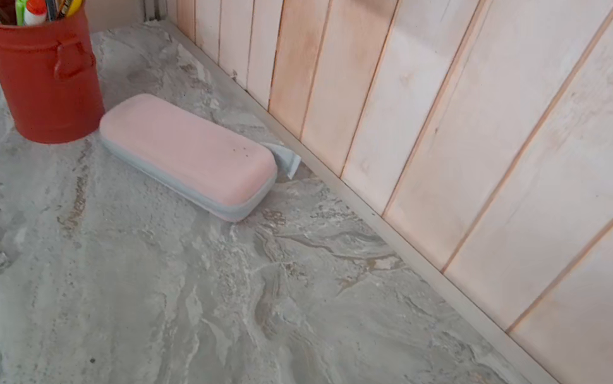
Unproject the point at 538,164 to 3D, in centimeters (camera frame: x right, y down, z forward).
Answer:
(16.3, -1.8, 31.7)

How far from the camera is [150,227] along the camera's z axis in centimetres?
36.3

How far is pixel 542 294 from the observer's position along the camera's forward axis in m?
0.342

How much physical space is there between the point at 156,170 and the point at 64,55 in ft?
0.419

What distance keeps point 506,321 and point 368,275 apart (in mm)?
123

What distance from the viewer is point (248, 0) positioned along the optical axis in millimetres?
508

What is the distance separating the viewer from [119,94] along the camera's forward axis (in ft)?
1.595

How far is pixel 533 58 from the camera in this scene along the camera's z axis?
0.300 metres

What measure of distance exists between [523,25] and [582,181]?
10.5 centimetres

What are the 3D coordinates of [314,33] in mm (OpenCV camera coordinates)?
(5, -152, 446)

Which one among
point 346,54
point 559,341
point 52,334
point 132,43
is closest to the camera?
point 52,334

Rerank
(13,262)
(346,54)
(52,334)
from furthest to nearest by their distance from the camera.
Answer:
(346,54) → (13,262) → (52,334)

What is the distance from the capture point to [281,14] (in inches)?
18.64

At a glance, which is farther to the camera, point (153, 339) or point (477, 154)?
point (477, 154)

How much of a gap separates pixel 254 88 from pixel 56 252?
1.020 feet

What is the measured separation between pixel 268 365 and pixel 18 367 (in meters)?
0.169

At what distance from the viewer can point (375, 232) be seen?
39.9 cm

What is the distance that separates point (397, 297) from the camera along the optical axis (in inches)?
13.95

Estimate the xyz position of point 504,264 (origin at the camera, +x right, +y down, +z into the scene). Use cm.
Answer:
(16.0, 5.6, 35.9)

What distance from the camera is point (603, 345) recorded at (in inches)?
12.51

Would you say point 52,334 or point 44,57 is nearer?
point 52,334

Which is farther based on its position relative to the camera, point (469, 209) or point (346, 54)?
point (346, 54)

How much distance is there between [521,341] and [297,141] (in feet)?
0.937
